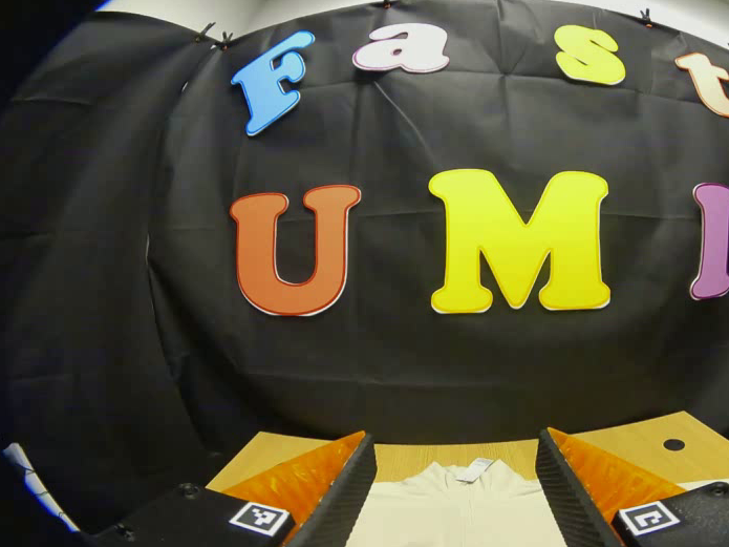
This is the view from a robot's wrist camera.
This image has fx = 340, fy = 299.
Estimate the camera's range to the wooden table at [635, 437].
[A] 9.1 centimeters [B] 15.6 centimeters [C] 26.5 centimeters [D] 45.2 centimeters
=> [D] 45.2 centimeters
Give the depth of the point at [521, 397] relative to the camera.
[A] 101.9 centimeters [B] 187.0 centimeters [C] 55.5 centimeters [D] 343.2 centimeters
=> [C] 55.5 centimeters
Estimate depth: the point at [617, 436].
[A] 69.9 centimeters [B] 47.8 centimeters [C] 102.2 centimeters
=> [B] 47.8 centimeters
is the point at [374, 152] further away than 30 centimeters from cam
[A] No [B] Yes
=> [B] Yes
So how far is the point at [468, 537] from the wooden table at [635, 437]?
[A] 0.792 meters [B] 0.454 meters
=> [B] 0.454 meters
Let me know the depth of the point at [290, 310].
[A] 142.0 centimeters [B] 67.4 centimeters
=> [B] 67.4 centimeters
